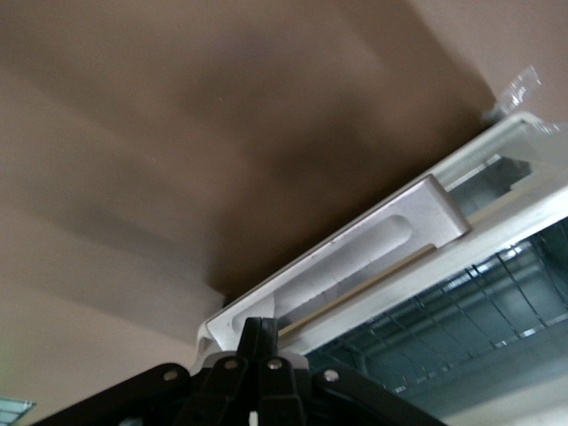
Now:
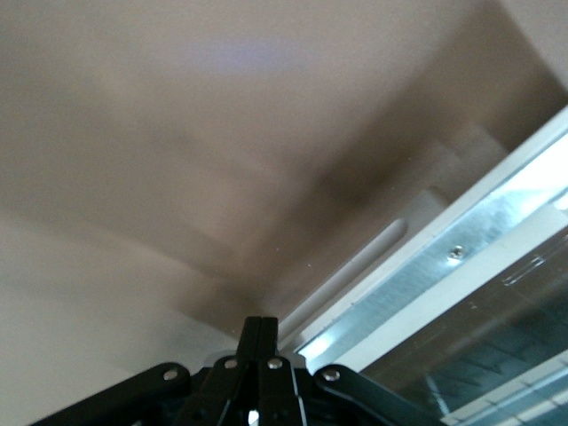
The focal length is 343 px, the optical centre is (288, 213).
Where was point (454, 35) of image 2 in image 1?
out of view
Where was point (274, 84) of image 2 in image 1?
out of view
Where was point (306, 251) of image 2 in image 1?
[216, 83]
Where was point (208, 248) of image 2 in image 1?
[132, 66]
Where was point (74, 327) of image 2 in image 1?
out of view
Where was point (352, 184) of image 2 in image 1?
[255, 23]
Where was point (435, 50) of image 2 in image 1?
out of view
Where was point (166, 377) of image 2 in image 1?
on the gripper
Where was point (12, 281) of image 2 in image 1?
out of view
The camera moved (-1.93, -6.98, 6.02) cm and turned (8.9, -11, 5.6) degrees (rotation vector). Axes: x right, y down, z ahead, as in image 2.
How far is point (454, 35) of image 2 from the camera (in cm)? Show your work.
In image 1: out of view, so can't triangulate
Depth: about 13.7 cm
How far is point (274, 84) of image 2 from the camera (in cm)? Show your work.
In image 1: out of view, so can't triangulate
Depth: about 14.4 cm
